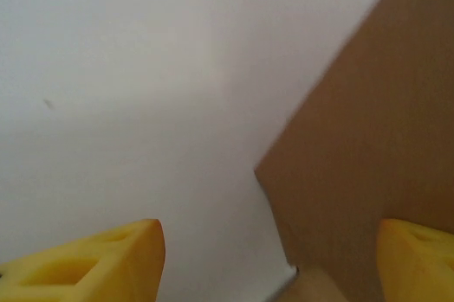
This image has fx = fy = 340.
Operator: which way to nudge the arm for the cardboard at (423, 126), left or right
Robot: Right.
